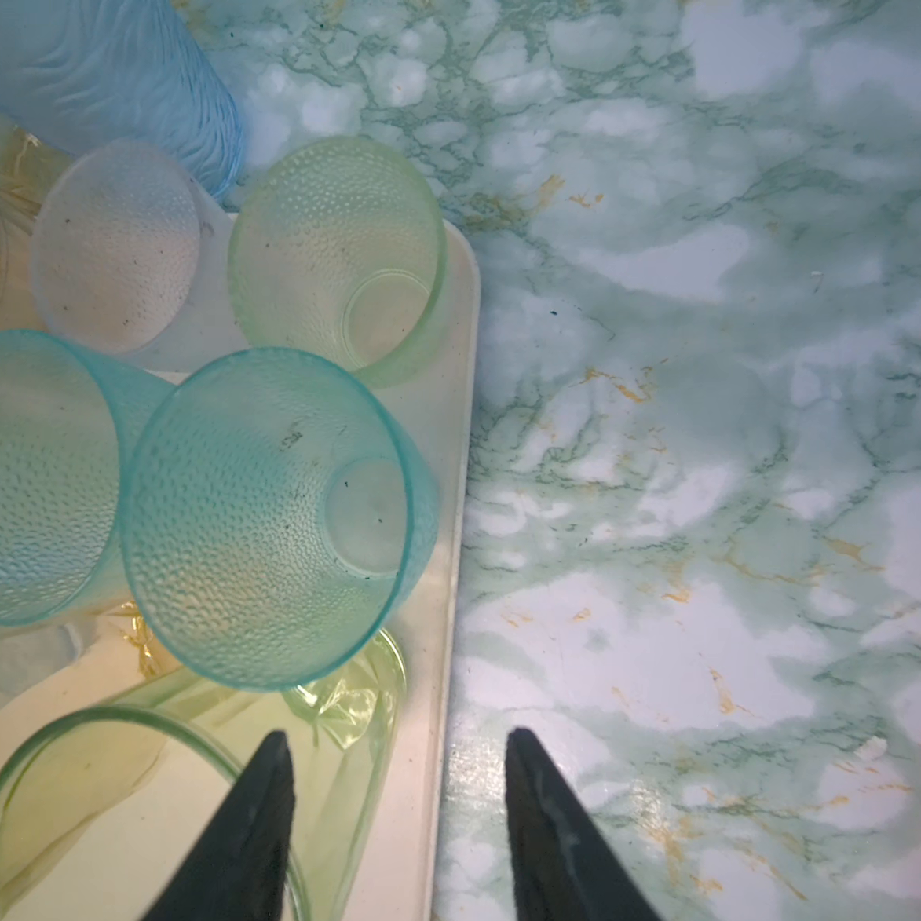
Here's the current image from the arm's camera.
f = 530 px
### If someone wants to set a spoon beside the cup at column 32, row 414 on the same side as the gripper, which side, right or left, in the camera's view should they use? Return JSON.
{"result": "right"}

### Poking the cup at column 32, row 414 so it moves away from the image's vertical centre line: left or right side? Return JSON.
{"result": "right"}

